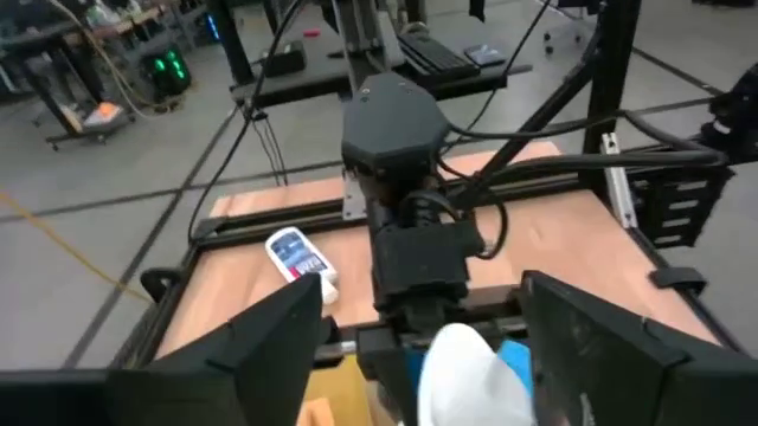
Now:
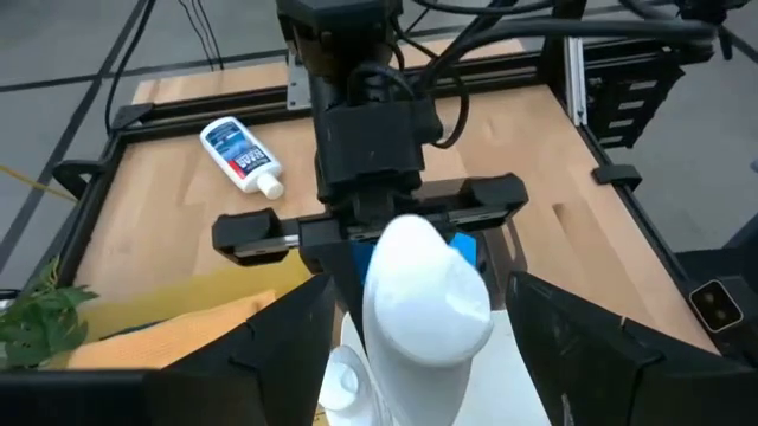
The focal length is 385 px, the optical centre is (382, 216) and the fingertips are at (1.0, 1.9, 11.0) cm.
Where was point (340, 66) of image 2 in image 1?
[392, 194]
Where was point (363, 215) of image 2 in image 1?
[415, 323]
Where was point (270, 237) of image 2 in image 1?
[329, 343]
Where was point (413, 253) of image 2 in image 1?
[462, 359]
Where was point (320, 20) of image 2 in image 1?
[376, 161]
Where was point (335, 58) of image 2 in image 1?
[388, 187]
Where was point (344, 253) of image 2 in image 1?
[396, 365]
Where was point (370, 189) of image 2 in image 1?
[421, 299]
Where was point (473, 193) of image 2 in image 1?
[517, 302]
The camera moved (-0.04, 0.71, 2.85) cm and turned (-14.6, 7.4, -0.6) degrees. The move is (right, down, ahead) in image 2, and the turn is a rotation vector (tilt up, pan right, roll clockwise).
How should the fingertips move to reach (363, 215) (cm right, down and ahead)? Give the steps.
In image 1: (415, 323)
Lens distortion: small
Corrected for the turn = (415, 323) rotated by (14.6, -7.4, 0.6) degrees = (364, 222)
Disparity in y = 222 - 215 = 7 px, too small to triangulate
Estimated depth: about 21.5 cm
Right of the camera = (x - centre x) * depth / focal length = (363 - 382) * 21.5 / 385 = -1.1 cm
Down from the camera = (y - centre y) * depth / focal length = (215 - 216) * 21.5 / 385 = -0.1 cm
Offset = (right, down, depth) - fingertips = (-1.1, -0.1, 21.5) - (1.0, 1.9, 11.0) = (-2.1, -2.0, 10.5) cm
Would closing now pinch that exact spot? no
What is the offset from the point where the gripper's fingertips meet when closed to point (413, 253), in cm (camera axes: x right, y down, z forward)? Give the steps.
In image 1: (462, 359)
Lens distortion: small
Corrected for the turn = (462, 359) rotated by (14.6, -7.4, 0.6) degrees = (407, 254)
Disparity in x = 407 - 413 = -6 px, too small to triangulate
Estimated depth: about 8.7 cm
Right of the camera = (x - centre x) * depth / focal length = (413 - 382) * 8.7 / 385 = 0.7 cm
Down from the camera = (y - centre y) * depth / focal length = (253 - 216) * 8.7 / 385 = 0.8 cm
Offset = (right, down, depth) - fingertips = (0.7, 0.8, 8.7) - (1.0, 1.9, 11.0) = (-0.3, -1.1, -2.3) cm
Would closing now pinch that exact spot? maybe
